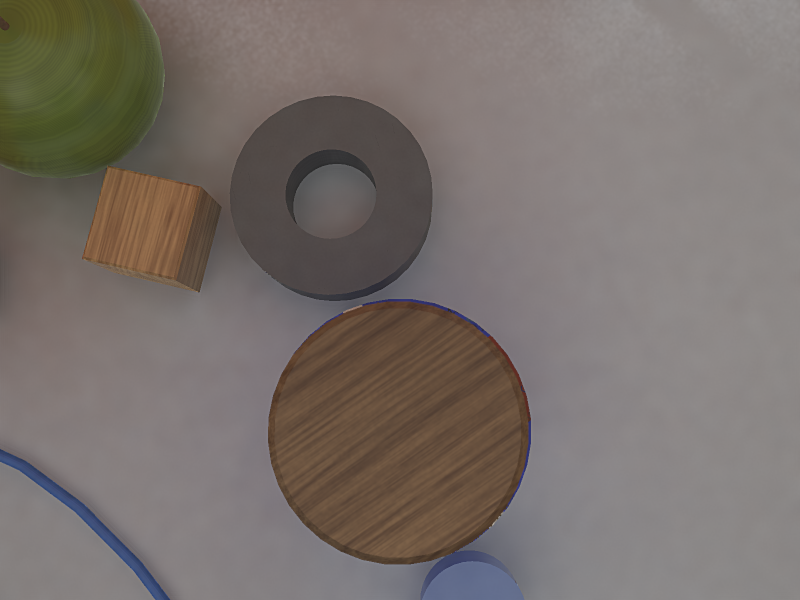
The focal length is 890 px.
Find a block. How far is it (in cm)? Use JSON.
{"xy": [152, 229], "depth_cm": 29.8}
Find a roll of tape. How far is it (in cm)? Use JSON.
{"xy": [310, 149], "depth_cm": 31.4}
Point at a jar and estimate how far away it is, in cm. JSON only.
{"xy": [399, 431], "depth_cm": 21.9}
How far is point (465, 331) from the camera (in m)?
0.222
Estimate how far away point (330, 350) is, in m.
0.222
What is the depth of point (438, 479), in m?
0.218
